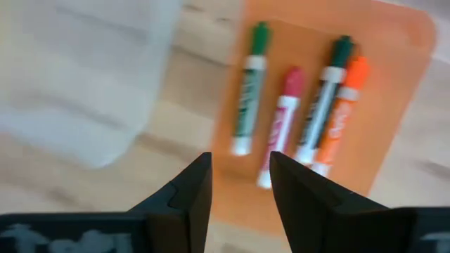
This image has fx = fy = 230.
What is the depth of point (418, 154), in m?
0.226
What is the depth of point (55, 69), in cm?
24.0
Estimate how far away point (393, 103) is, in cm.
21.7
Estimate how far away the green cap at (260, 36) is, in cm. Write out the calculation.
Actual size ~ 2.7 cm
Endpoints: (259, 54), (262, 22)
Size in the image = sqrt((262 - 259)**2 + (54 - 22)**2) = 32 px
Distance = focal length * actual size / size in the image = 230 * 2.7 / 32 = 19.4 cm
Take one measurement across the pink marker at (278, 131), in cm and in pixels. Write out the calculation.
Actual size ~ 12.3 cm
Endpoints: (260, 186), (299, 70)
Size in the image = sqrt((299 - 260)**2 + (186 - 70)**2) = 122 px
